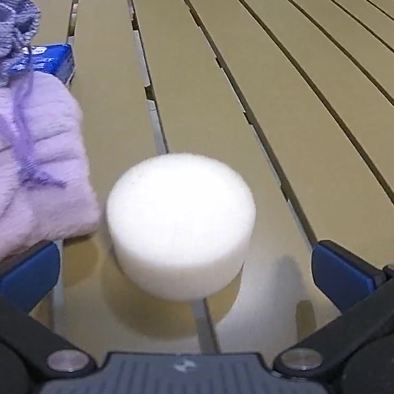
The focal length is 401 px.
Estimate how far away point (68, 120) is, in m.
0.17
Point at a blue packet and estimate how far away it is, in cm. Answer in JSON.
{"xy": [46, 59], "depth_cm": 25.2}
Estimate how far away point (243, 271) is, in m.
0.17
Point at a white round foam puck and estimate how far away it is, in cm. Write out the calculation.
Pixel: (181, 223)
Edges: (114, 245), (254, 206)
Apparent span = √((254 − 114)² + (245 − 206)²) = 145 px
Physical span ≈ 5.7 cm
Depth = focal length × physical span / apparent span = 401 × 5.7 / 145 = 15.8 cm
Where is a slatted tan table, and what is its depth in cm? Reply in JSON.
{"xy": [323, 88], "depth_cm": 28.5}
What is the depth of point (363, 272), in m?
0.10
